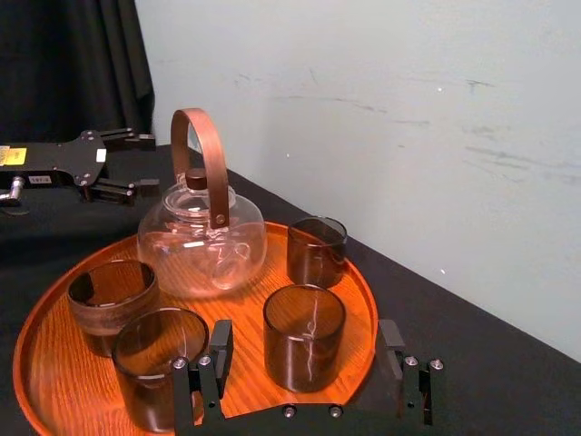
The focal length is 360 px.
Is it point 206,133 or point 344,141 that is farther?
point 344,141

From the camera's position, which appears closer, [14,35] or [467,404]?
[467,404]

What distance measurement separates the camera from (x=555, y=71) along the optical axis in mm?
311

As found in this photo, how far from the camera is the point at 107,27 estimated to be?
958 mm

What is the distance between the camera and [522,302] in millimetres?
387

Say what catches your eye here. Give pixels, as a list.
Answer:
- glass (304, 337)

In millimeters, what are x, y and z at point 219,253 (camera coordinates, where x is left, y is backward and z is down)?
(75, -367, 31)

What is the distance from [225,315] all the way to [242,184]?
39.3cm

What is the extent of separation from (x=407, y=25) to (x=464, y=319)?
33.5 centimetres

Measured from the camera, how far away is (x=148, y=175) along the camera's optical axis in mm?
751

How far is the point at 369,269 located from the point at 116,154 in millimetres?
707

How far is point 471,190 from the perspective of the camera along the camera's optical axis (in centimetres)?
39.8

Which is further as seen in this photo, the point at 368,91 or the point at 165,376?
the point at 368,91

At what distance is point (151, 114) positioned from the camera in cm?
112.7

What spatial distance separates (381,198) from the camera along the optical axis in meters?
0.500

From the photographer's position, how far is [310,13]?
0.507 metres

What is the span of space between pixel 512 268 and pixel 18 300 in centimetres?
54.8

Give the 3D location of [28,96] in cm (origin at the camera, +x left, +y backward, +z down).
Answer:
(67.9, -91.1, -32.6)
